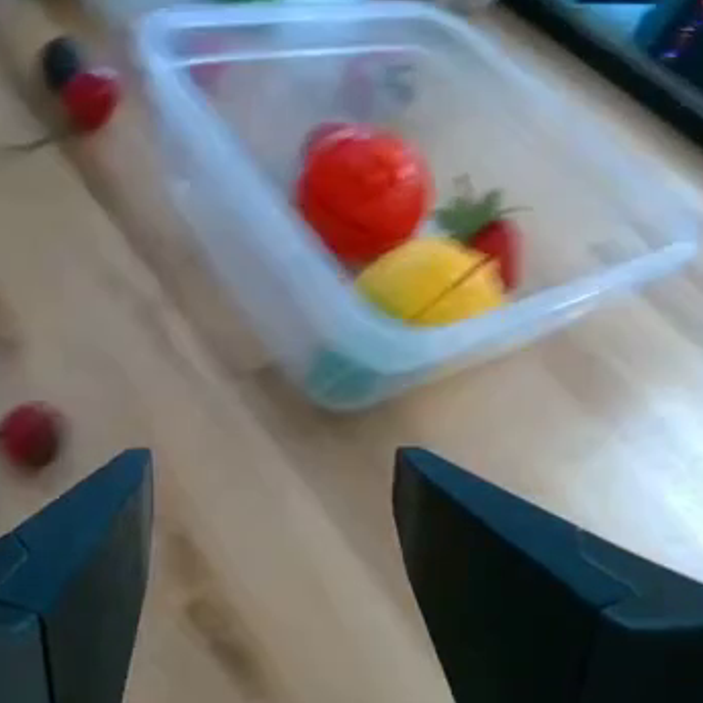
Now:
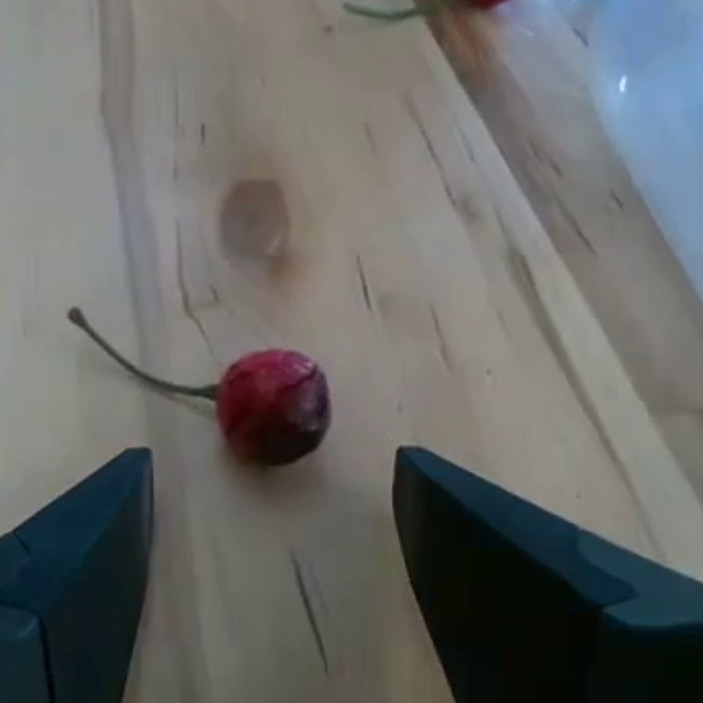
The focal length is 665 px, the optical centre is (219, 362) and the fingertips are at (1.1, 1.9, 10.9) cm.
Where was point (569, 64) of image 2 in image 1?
[153, 167]
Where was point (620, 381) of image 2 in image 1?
[211, 369]
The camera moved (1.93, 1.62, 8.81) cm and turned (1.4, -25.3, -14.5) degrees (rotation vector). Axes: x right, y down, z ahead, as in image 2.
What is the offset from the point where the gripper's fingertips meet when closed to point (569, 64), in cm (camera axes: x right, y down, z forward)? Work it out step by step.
Match in image 1: (153, 167)
Lens distortion: small
Corrected for the turn = (153, 167) rotated by (-1.4, 25.3, 14.5) degrees = (507, 199)
Shift in y = 199 − 64 = 135 px
Pixels from centre = 199 − 362 = -163 px
Depth = (focal length × move down − pixels from centre × move ahead) / shift = (665 × 1.62 − (-163) × 8.81) / 135 = (1077.3 − (-1436.03)) / 135 = 2513.33 / 135 = 18.6 cm
Right of the camera = (x − centre x) × depth / focal length = (569 − 219) × 18.6 / 665 = 9.8 cm
Down from the camera = (y − centre y) × depth / focal length = (64 − 362) × 18.6 / 665 = -8.3 cm
Offset = (right, down, depth) − fingertips = (9.8, -8.3, 18.6) − (1.1, 1.9, 10.9) = (8.7, -10.2, 7.7) cm
Between the fingers? no
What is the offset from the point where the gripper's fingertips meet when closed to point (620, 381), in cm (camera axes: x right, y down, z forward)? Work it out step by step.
Match in image 1: (211, 369)
Lens distortion: small
Corrected for the turn = (211, 369) rotated by (-1.4, 25.3, 14.5) degrees = (516, 424)
Shift in x = 516 − 620 = -104 px
Pixels from centre = 516 − 219 = 297 px
Depth = (focal length × move right − pixels from centre × move ahead) / shift = (665 × 1.93 − 297 × 8.81) / (-104) = (1283.45 − 2616.57) / (-104) = -1333.12 / (-104) = 12.8 cm
Right of the camera = (x − centre x) × depth / focal length = (620 − 219) × 12.8 / 665 = 7.7 cm
Down from the camera = (y − centre y) × depth / focal length = (381 − 362) × 12.8 / 665 = 0.4 cm
Offset = (right, down, depth) − fingertips = (7.7, 0.4, 12.8) − (1.1, 1.9, 10.9) = (6.6, -1.5, 1.9) cm
Between the fingers? no
